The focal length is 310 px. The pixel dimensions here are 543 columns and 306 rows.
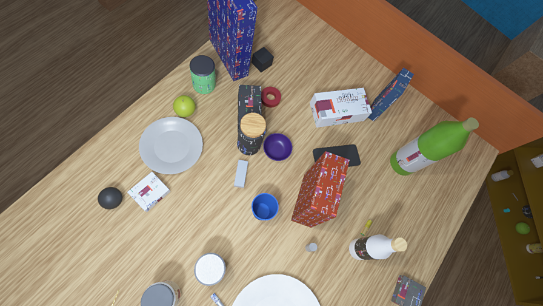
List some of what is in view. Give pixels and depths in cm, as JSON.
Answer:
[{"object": "bottle", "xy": [376, 247], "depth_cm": 76.2}, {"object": "cup", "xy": [265, 206], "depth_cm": 90.9}, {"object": "bowl", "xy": [277, 147], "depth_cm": 97.8}]

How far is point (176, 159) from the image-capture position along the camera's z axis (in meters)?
0.917

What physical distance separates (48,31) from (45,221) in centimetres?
149.7

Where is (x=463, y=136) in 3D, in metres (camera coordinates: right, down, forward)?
(0.475, -0.040, 0.766)

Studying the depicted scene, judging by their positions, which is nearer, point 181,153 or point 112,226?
point 112,226

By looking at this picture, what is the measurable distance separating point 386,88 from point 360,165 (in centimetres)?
26.0

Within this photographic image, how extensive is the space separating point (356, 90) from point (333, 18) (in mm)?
323

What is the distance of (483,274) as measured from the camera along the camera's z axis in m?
1.694

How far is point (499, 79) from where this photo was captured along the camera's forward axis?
2.118 m

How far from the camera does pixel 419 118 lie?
1100mm

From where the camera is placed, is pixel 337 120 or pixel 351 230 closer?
pixel 351 230

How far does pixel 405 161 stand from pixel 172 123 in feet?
2.362

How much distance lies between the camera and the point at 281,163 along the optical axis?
38.03 inches

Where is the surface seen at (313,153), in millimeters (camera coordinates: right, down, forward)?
(133, 3, 990)

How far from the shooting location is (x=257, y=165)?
3.125 feet

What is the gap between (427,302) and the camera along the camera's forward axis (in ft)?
5.245

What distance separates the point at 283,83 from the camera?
106.5cm
